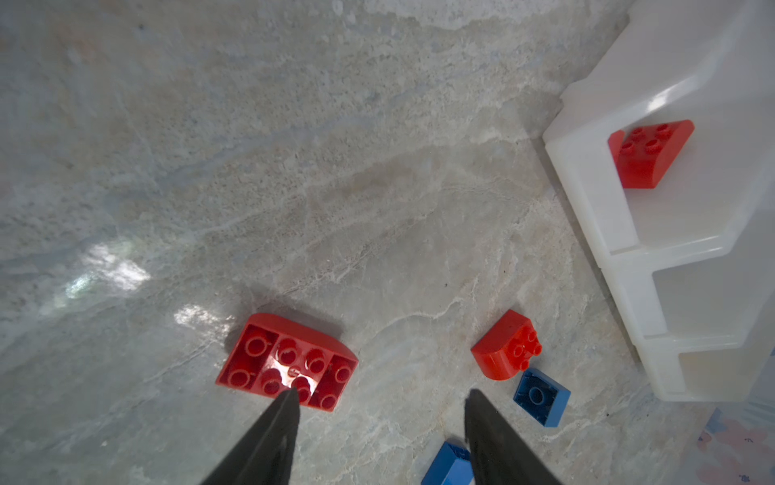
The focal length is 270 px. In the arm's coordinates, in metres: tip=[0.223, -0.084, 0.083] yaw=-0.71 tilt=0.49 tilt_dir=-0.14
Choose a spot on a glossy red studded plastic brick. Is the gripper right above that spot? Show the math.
Glossy red studded plastic brick: at (283, 356)
Spot straight below the gripper: (326, 315)
Offset right in the picture ≈ -0.026 m
Offset up in the picture ≈ -0.008 m
Picture right, in the arm's axes = (cos(yaw), sin(yaw)) = (cos(-0.71), sin(-0.71)) = (0.758, -0.652)
Picture up, in the arm's axes = (-sin(yaw), cos(yaw)) = (0.652, 0.758)
Move = offset right * picture right + offset up * picture up = -0.026 * (0.758, -0.652) + (-0.008) * (0.652, 0.758) = (-0.025, 0.011) m
Goal = tip + move = (0.223, -0.084) + (-0.025, 0.011) = (0.198, -0.073) m
Distance to move = sqrt((-0.025)^2 + 0.011^2) = 0.027 m
Lined up (within 0.02 m)? 0.027 >= 0.02, so no
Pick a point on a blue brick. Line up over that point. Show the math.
Blue brick: at (542, 396)
Spot straight below the gripper: (326, 315)
Offset right in the picture ≈ 0.183 m
Offset up in the picture ≈ -0.098 m
Picture right, in the arm's axes = (cos(yaw), sin(yaw)) = (cos(-0.71), sin(-0.71)) = (0.758, -0.652)
Picture up, in the arm's axes = (-sin(yaw), cos(yaw)) = (0.652, 0.758)
Move = offset right * picture right + offset up * picture up = 0.183 * (0.758, -0.652) + (-0.098) * (0.652, 0.758) = (0.075, -0.194) m
Goal = tip + move = (0.223, -0.084) + (0.075, -0.194) = (0.298, -0.278) m
Distance to move = sqrt(0.075^2 + (-0.194)^2) = 0.208 m
Lined up already (within 0.02 m)? 0.208 >= 0.02, so no
